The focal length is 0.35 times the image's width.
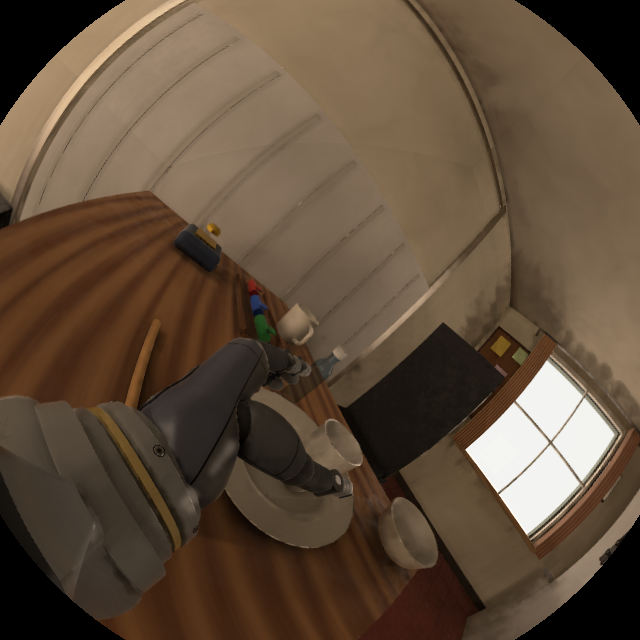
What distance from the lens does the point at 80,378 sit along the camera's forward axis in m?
0.110

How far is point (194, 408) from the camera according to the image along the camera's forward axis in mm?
67

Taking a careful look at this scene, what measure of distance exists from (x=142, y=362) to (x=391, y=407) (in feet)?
3.932

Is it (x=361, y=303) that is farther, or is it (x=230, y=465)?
(x=361, y=303)

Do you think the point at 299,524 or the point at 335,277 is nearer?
the point at 299,524

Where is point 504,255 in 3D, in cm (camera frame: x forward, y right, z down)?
(170.8, 189.5, -66.2)

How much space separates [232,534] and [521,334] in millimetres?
3360

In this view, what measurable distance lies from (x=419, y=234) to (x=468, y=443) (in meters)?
2.134

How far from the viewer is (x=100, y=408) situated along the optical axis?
0.044 m

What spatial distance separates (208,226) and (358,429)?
3.888 feet

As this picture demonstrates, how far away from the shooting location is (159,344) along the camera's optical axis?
0.231 metres

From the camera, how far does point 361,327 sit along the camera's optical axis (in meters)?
1.343

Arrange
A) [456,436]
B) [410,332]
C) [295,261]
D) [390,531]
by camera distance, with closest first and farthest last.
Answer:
[390,531], [295,261], [410,332], [456,436]

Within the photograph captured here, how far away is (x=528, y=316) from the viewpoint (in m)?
2.076

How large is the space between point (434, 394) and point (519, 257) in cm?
193.5

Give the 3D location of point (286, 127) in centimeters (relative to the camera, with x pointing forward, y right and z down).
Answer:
(63.0, -12.7, -72.9)

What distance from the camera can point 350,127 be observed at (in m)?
0.756

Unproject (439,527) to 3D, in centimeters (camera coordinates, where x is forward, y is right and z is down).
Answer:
(153.5, 136.9, 237.7)

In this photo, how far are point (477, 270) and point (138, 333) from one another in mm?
2206

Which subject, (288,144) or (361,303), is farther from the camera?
(361,303)

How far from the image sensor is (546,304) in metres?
1.614

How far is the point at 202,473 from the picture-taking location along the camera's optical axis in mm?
53

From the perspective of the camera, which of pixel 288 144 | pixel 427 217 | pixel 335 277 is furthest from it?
pixel 427 217
